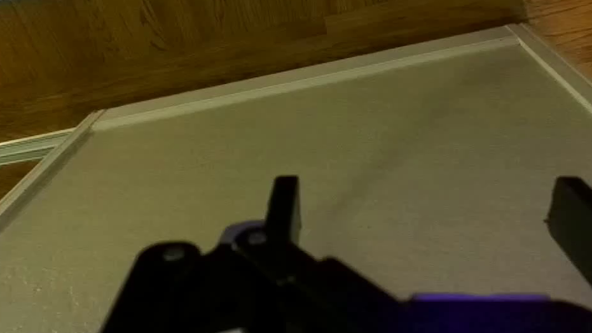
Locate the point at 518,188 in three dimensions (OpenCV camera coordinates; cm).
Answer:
(34.9, 3.5, 70.5)

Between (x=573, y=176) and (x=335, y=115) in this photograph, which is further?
(x=335, y=115)

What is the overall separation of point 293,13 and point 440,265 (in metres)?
0.87

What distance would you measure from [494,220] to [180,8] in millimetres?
1012

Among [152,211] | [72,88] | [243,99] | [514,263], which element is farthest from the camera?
[72,88]

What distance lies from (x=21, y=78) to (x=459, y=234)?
4.513ft

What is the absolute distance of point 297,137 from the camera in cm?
99.5

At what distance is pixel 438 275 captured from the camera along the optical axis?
2.014 feet

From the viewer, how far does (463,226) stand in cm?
67.1

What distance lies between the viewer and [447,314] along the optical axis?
3.56 inches

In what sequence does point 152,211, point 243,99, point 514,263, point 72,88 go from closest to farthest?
point 514,263, point 152,211, point 243,99, point 72,88

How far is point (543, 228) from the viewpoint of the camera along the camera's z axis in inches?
24.77

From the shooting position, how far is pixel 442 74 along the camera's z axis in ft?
3.50

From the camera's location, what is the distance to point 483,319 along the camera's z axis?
8.9cm

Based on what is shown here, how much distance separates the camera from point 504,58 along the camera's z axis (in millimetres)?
1066

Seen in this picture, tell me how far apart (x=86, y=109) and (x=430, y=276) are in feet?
4.08

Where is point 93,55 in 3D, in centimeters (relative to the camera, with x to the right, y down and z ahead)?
(-58.0, -32.3, 140.3)

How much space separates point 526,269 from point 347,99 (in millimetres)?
600

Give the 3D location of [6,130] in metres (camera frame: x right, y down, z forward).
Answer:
(-0.916, -0.117, 1.580)

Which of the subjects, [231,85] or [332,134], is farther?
[231,85]

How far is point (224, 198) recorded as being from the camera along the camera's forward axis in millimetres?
888

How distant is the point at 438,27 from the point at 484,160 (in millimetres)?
614
